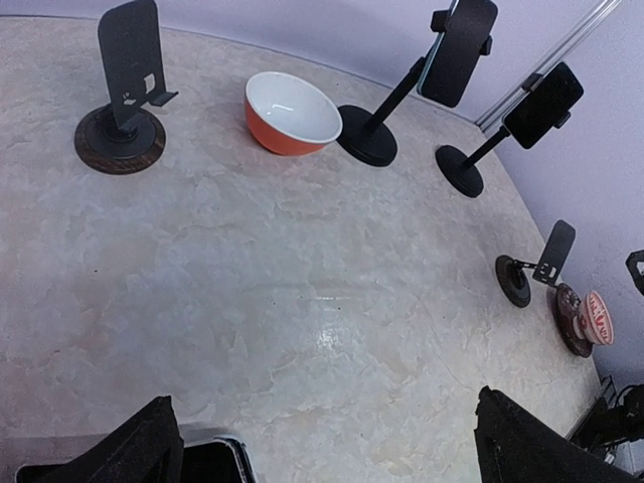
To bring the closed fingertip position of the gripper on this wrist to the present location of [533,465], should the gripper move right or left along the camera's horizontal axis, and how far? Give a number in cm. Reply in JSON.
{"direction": "right", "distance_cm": 4.7}

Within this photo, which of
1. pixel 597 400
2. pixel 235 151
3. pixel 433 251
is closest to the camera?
pixel 235 151

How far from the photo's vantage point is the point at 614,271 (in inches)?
23.83

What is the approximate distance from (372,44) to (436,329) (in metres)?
0.516

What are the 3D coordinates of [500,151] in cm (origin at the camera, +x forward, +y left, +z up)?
(86.3, -48.2, 24.6)

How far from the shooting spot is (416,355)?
34.7cm

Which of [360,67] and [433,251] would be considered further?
[360,67]

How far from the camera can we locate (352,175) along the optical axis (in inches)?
17.54

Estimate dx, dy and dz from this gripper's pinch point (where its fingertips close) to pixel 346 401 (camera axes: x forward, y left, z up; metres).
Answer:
(0.189, -0.019, -0.086)

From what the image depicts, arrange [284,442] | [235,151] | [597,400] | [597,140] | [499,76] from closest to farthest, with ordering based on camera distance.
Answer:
[284,442], [235,151], [597,400], [597,140], [499,76]

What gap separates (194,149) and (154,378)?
227 mm

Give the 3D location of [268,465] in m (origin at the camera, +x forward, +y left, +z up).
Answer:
(0.224, 0.040, -0.164)

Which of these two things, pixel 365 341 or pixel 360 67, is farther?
pixel 360 67

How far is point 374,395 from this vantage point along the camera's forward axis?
29.9cm

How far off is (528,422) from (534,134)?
51.9cm

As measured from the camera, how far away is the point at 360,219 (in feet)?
1.342

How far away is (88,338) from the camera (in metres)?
0.207

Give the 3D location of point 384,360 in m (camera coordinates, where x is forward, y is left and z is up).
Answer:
(0.324, -0.059, -0.114)

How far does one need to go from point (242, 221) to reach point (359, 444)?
0.226 m

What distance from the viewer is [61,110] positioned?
0.278m

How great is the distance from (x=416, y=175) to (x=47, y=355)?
0.511m

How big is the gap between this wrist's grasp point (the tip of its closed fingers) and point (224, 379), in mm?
175

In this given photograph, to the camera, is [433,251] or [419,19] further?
[419,19]

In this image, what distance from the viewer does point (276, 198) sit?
36.1cm

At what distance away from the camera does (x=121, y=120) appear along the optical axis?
24.4 centimetres

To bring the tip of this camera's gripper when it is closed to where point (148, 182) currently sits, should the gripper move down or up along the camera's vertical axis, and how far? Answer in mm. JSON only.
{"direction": "up", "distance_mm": 105}

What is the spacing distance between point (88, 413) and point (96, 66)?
1.214 feet
